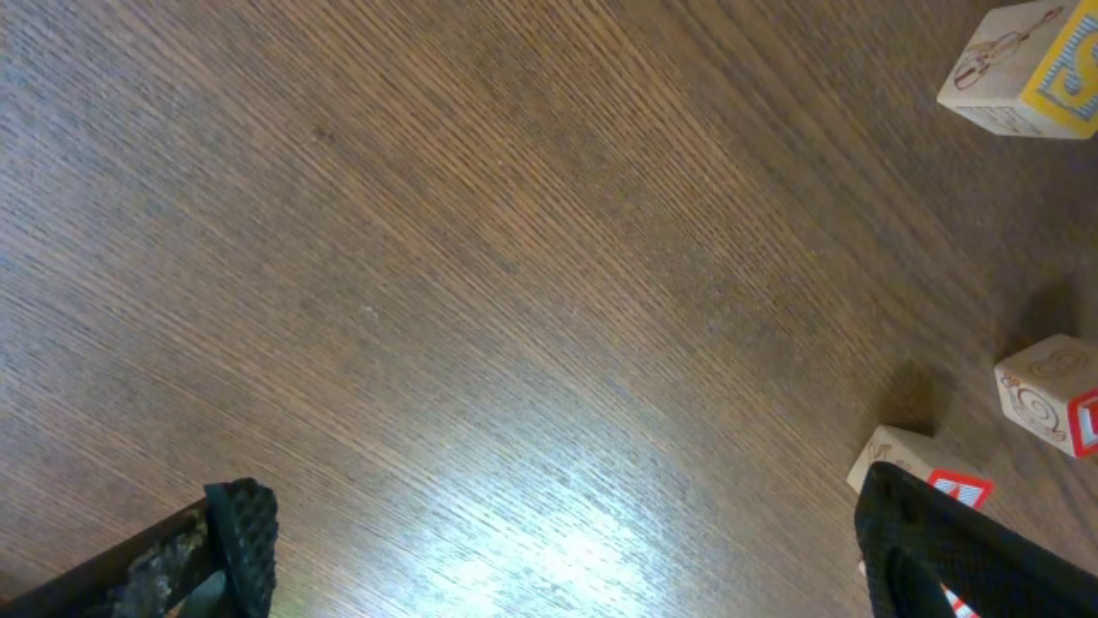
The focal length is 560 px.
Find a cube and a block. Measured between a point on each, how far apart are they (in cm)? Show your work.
Cube: pixel (898, 447), depth ~ 22.7 cm
Block: pixel (1047, 378), depth ~ 21.1 cm
Offset across the image ~ 5.6 cm
Depth offset = 22.7 - 21.1 = 1.6 cm
Distance = sqrt(offset across the image**2 + depth offset**2) = sqrt(5.6**2 + 1.6**2) = 5.8 cm
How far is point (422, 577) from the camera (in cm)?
23.1
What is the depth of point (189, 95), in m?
0.158
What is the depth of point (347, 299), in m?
0.185
